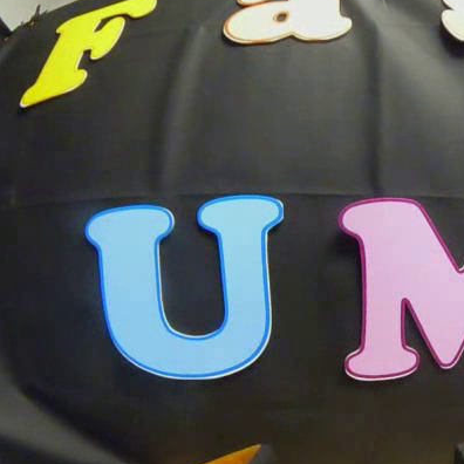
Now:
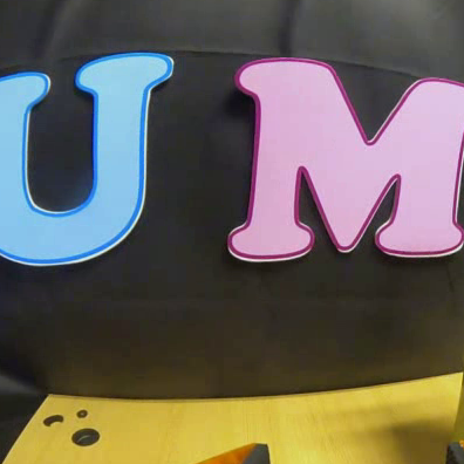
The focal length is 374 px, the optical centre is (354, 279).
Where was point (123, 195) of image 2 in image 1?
[252, 324]
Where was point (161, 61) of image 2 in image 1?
[272, 204]
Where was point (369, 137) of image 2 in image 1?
[460, 266]
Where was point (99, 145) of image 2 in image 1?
[227, 280]
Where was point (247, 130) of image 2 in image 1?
[355, 268]
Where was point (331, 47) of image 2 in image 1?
[414, 182]
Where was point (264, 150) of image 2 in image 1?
[371, 286]
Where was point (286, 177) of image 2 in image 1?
[392, 308]
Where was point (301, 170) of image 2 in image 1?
[404, 301]
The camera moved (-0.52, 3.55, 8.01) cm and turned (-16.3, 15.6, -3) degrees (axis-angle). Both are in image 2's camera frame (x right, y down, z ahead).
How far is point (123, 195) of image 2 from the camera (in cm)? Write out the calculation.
Match in image 1: (252, 324)
Lens distortion: too large to triangulate
Depth by eye ≈ 40.3 cm
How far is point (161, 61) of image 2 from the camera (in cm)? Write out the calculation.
Match in image 1: (272, 204)
Lens distortion: too large to triangulate
Depth by eye ≈ 34.8 cm
